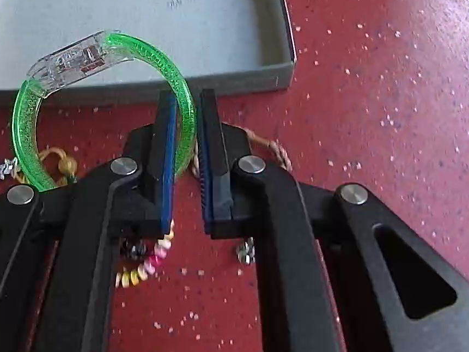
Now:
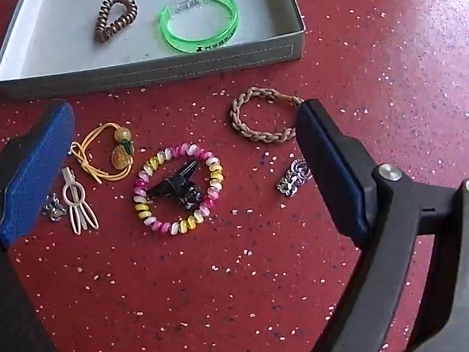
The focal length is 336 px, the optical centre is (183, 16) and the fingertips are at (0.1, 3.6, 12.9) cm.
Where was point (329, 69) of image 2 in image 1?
[322, 105]
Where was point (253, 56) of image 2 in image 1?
[228, 84]
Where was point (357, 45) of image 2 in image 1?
[360, 74]
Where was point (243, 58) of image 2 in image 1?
[215, 87]
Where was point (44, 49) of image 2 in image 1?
out of view
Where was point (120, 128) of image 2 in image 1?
[65, 156]
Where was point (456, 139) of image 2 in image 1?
[458, 206]
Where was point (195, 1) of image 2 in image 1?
out of view
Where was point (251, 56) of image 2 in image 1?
[226, 84]
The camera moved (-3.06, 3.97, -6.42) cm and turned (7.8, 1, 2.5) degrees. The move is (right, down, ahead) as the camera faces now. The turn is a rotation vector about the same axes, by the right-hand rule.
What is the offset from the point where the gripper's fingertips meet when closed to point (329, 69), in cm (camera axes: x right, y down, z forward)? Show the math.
Match in image 1: (322, 105)
Lens distortion: noticeable, but triangulation still works here
Without the rotation = (322, 105) rotated by (-7.8, -1, -2.5) degrees = (326, 149)
Shift in y = 149 - 69 = 80 px
Pixels from centre = 149 - 16 = 133 px
Depth = (focal length * move down - pixels from centre * move ahead) / shift = (336 * 3.97 - 133 * (-6.42)) / 80 = (1333.92 - (-853.86)) / 80 = 2187.78 / 80 = 27.3 cm
Right of the camera: about 12.8 cm
Down from the camera: about 4.7 cm
From the fingertips = (right, down, depth) - fingertips = (12.8, 4.7, 27.3) - (0.1, 3.6, 12.9) = (12.7, 1.1, 14.4) cm
If I closed now, would that point be between the fingertips? no
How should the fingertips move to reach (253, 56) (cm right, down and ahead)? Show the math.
Match in image 1: (228, 84)
Lens distortion: small
Without the rotation = (228, 84) rotated by (-7.8, -1, -2.5) degrees = (228, 131)
Shift in y = 131 - 56 = 75 px
Pixels from centre = 131 - 16 = 115 px
Depth = (focal length * move down - pixels from centre * move ahead) / shift = (336 * 3.97 - 115 * (-6.42)) / 75 = (1333.92 - (-738.3)) / 75 = 2072.22 / 75 = 27.6 cm
Right of the camera: about 5.9 cm
Down from the camera: about 3.4 cm
From the fingertips = (right, down, depth) - fingertips = (5.9, 3.4, 27.6) - (0.1, 3.6, 12.9) = (5.8, -0.2, 14.7) cm
If I closed now, would that point be between the fingertips? no
